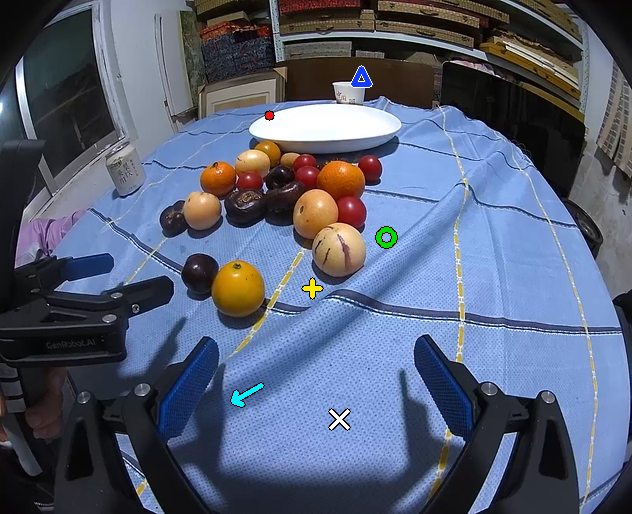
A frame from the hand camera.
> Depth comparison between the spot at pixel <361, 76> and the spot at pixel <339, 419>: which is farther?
Looks like the spot at pixel <361, 76>.
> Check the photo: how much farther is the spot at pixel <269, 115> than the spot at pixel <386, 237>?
Close to 0.193m.
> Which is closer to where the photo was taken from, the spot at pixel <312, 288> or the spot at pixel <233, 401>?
The closer one is the spot at pixel <233, 401>.
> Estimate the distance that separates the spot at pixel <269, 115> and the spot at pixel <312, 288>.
Just about 0.397m.
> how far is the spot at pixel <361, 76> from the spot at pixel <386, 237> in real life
I get 1.281m.
